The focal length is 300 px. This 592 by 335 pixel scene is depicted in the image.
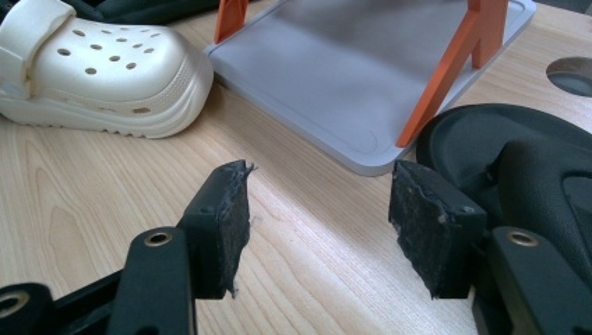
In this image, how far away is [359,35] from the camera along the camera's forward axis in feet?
1.006

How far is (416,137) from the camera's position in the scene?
222mm

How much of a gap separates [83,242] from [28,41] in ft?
0.530

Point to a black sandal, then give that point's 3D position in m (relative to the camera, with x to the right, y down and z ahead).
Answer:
(531, 161), at (0.117, -0.003, 0.150)

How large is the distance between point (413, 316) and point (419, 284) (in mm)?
18

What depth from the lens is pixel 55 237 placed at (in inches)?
9.27

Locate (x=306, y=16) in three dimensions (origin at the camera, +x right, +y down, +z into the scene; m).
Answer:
(0.012, -0.170, 0.341)

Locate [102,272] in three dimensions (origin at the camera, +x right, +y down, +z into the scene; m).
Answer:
(-0.136, 0.075, 0.212)

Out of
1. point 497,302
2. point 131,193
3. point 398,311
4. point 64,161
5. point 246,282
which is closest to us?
point 497,302

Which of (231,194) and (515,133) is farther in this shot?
(515,133)

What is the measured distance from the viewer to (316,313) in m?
0.176

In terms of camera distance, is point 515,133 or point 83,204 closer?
point 515,133

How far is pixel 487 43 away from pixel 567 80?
4.38 inches

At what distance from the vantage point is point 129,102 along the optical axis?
245mm

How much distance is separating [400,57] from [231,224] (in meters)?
0.256

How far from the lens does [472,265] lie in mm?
70

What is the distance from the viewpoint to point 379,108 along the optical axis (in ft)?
0.803

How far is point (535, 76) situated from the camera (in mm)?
254
